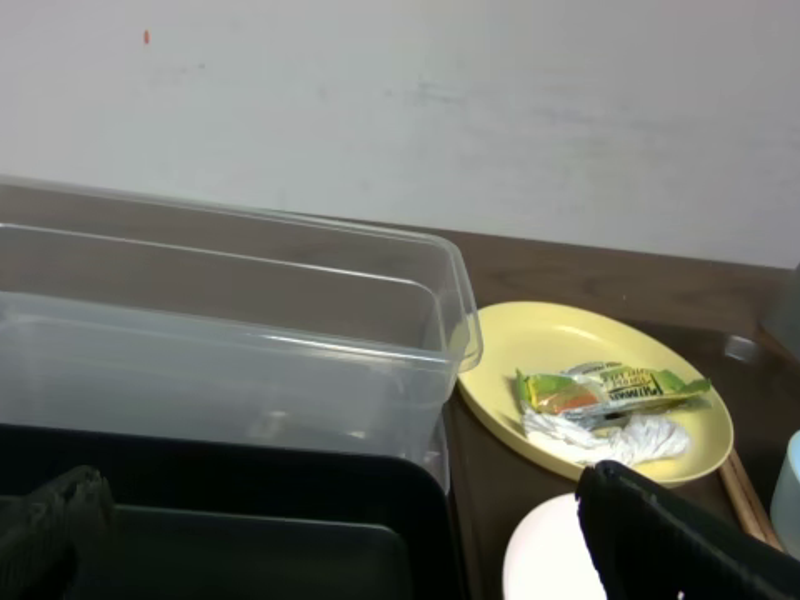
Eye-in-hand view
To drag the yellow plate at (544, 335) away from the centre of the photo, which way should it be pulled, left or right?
right
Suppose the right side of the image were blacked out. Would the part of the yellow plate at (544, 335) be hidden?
yes
